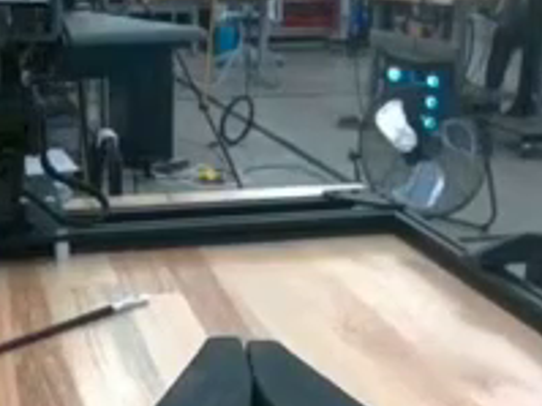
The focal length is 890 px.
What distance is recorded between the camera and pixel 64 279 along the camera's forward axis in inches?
27.25

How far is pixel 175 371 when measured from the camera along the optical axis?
0.55m

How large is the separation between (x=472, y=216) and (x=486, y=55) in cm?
132.7

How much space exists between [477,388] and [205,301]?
210 millimetres

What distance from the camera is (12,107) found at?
2.285ft

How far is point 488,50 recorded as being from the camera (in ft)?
15.59

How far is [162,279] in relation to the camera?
0.70 metres

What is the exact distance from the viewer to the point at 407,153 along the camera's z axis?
3602 millimetres

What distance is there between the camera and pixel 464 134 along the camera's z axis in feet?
12.16

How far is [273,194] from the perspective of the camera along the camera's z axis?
906 millimetres

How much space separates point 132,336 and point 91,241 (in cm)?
17.7

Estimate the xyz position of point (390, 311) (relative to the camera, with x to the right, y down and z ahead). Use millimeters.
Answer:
(85, 79, 659)

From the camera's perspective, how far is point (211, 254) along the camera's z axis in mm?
768

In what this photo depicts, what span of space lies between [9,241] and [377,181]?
309.4 cm

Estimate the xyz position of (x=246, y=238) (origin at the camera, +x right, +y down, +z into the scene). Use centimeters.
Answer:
(-2.4, 3.2, 80.2)

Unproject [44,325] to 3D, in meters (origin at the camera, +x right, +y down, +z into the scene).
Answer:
(-0.159, 0.086, 0.604)

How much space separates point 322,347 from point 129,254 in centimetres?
23.0
